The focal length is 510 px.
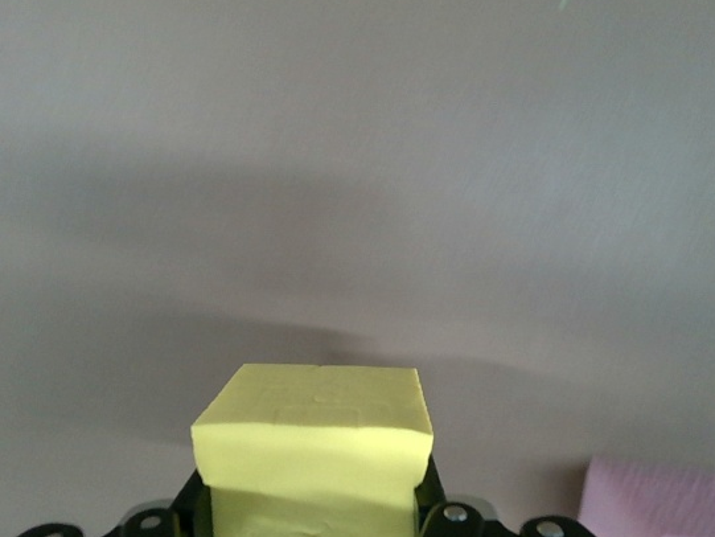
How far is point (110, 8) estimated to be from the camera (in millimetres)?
212

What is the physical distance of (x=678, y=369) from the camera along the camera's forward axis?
0.229 metres

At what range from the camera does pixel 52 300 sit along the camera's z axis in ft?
0.756

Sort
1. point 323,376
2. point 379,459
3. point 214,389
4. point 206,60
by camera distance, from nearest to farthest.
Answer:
1. point 379,459
2. point 323,376
3. point 206,60
4. point 214,389

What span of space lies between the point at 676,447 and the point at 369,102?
0.689 feet

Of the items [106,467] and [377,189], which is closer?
[377,189]

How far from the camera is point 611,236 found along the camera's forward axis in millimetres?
221

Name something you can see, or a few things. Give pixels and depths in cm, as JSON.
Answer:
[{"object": "pink block", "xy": [679, 523], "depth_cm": 20.9}]

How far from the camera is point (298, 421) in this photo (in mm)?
134

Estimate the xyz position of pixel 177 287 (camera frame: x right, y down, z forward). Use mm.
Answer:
(-81, 9, 228)

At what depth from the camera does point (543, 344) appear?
22.8cm

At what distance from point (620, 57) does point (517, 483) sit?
0.192 m

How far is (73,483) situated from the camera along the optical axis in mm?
243

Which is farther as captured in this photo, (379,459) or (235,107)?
(235,107)

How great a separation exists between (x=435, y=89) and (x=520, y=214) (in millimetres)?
64

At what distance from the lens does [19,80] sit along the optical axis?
8.53 inches

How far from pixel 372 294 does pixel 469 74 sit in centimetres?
10.1

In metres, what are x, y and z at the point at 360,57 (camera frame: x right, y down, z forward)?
(0.001, -0.087, 0.212)
